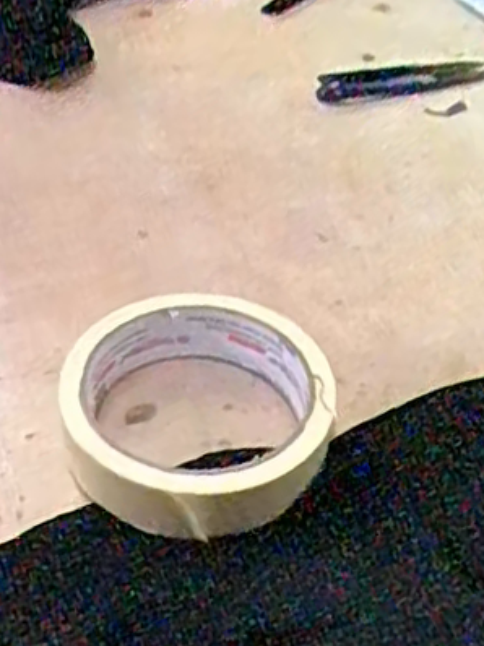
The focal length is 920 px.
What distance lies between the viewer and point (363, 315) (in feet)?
1.277

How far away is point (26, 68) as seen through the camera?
568mm

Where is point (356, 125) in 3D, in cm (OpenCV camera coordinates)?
(5.8, -9.9, 48.0)

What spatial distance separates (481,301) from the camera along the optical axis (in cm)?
39.9

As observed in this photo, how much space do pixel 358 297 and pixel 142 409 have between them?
0.111m

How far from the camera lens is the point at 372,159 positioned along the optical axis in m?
0.463

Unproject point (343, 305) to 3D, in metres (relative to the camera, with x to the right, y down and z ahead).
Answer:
(0.043, -0.007, 0.392)

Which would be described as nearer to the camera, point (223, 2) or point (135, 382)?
point (135, 382)

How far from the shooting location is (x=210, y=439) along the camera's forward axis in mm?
334

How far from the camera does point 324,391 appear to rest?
1.041 ft

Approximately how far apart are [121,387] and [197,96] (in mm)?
208

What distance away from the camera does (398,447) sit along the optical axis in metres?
0.326

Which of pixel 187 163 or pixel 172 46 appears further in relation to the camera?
pixel 172 46

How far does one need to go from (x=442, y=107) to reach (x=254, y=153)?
4.21 inches

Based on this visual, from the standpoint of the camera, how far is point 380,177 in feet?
1.489

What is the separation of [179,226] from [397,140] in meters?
0.127

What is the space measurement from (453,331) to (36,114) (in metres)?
0.240

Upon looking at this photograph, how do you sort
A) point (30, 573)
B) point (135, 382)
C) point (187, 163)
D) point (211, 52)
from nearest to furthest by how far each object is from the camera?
point (30, 573), point (135, 382), point (187, 163), point (211, 52)

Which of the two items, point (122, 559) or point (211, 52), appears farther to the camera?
point (211, 52)

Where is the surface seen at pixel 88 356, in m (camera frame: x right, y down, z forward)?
(-0.055, 0.012, 0.326)

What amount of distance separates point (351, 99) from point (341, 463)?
24.1 cm

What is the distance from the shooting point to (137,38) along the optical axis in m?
0.525

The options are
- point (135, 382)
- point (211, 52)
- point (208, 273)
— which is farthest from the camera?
point (211, 52)
